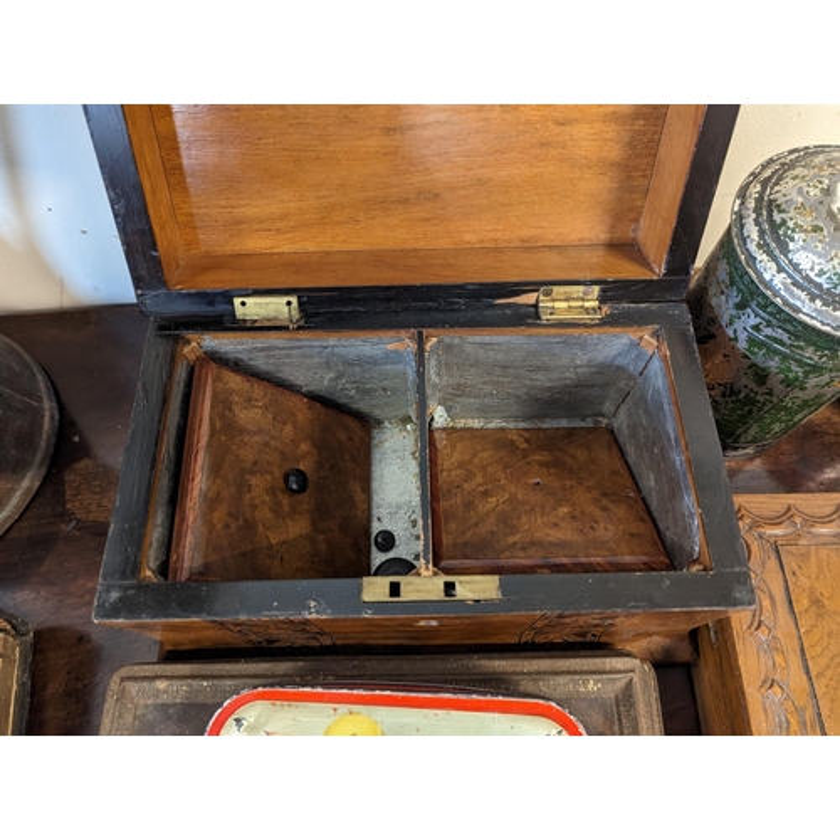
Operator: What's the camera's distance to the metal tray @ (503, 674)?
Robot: 393 mm.
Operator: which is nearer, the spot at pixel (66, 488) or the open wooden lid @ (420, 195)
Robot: The open wooden lid @ (420, 195).
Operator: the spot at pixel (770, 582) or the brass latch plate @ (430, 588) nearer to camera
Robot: The brass latch plate @ (430, 588).
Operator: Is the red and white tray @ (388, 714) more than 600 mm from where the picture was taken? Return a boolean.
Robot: False
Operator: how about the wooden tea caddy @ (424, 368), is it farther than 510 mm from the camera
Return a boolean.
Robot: False
